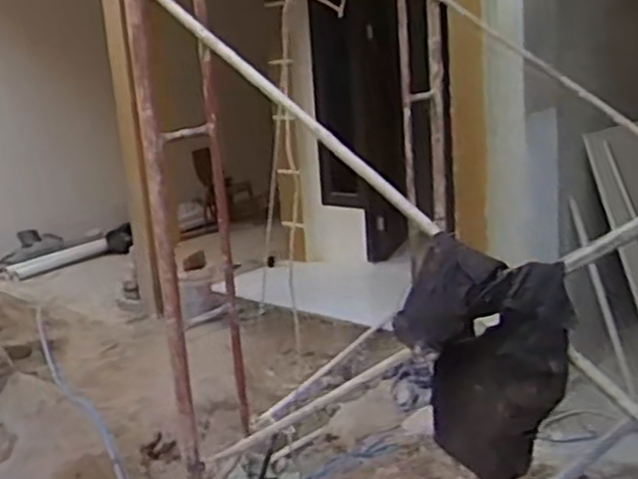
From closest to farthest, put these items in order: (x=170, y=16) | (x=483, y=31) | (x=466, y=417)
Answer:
(x=466, y=417) → (x=170, y=16) → (x=483, y=31)

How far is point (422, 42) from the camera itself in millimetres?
2773

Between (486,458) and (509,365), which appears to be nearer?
(509,365)

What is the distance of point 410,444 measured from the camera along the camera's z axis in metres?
2.839

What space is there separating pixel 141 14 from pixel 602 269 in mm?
1831

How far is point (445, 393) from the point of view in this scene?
4.319 feet

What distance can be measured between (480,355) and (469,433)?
18.4 cm

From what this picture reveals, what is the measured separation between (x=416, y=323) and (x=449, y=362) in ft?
0.289

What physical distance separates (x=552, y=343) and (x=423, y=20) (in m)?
1.860

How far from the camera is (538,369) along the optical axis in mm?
1181

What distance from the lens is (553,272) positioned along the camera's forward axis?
3.866 ft

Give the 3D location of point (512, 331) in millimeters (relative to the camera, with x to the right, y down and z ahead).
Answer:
(308, 146, 1194)

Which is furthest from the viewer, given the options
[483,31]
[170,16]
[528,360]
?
[483,31]

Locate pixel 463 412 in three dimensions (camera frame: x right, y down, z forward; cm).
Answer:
(25.1, 30.0, 130.9)

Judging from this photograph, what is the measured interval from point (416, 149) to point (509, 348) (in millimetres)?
1529

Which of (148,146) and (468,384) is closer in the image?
(468,384)

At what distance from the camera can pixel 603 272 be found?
271.2 centimetres

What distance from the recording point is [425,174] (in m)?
2.796

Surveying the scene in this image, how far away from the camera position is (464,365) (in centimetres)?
125.6

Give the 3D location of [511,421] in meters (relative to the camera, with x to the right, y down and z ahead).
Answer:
(0.319, 0.302, 1.250)

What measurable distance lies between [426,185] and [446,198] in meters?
0.098

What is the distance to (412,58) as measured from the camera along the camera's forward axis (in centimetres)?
270.3

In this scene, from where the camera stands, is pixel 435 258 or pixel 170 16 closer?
pixel 435 258
